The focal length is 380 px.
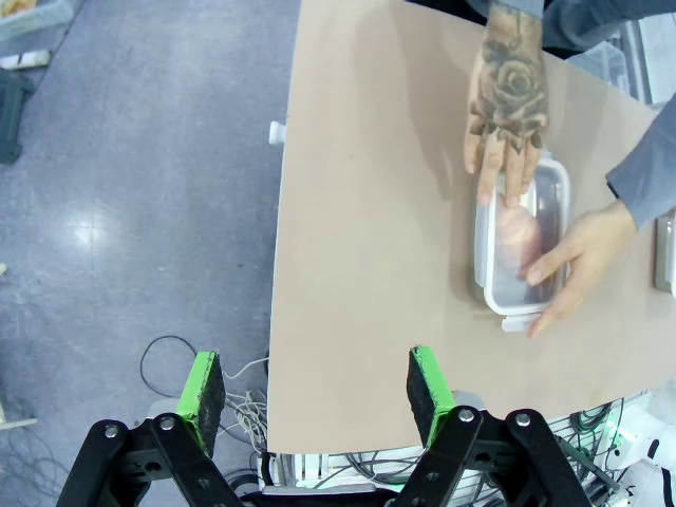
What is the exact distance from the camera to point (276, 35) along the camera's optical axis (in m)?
1.252

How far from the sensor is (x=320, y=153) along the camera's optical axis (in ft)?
1.376

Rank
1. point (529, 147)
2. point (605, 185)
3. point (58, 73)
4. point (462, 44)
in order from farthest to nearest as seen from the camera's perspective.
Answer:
point (58, 73) → point (605, 185) → point (462, 44) → point (529, 147)

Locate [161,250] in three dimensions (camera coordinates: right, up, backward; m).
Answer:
(-0.597, 0.038, -1.262)

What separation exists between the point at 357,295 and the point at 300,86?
25.2cm

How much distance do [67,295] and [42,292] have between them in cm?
11.8

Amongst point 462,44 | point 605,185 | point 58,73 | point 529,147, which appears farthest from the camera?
point 58,73

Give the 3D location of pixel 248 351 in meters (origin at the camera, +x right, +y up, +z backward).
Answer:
(-0.301, -0.330, -1.364)

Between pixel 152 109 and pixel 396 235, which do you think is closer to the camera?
pixel 396 235

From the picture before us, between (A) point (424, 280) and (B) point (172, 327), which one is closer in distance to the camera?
(A) point (424, 280)

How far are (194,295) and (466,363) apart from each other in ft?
3.458

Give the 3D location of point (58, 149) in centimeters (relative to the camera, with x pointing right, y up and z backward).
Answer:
(-101.8, 42.0, -113.9)

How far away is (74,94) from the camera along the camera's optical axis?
1.124 m

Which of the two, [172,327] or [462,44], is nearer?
[462,44]

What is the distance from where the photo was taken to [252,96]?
1265 millimetres

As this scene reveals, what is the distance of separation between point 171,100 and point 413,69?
3.553ft

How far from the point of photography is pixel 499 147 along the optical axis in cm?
32.3

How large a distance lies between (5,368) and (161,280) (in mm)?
885

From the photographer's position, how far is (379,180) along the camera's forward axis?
43.6cm

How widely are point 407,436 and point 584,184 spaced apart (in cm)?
46.5

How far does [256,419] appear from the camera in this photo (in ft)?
4.397

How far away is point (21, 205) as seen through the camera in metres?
1.128

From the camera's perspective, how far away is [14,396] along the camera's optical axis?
1.188m
